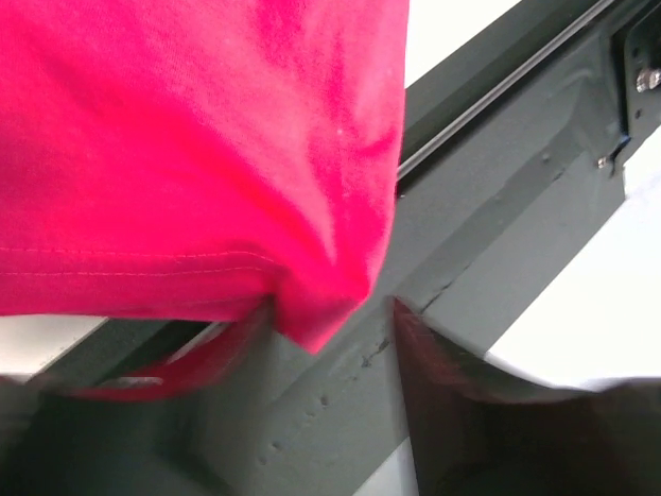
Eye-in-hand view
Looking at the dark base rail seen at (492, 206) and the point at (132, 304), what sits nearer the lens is the point at (132, 304).
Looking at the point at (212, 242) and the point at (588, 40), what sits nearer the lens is the point at (212, 242).
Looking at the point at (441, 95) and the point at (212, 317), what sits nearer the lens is the point at (212, 317).
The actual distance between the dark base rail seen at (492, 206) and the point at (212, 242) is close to 15.4 centimeters.
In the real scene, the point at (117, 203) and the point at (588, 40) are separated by 25.1 centimeters, point to point.
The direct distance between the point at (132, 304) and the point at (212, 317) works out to 2.6 centimeters.
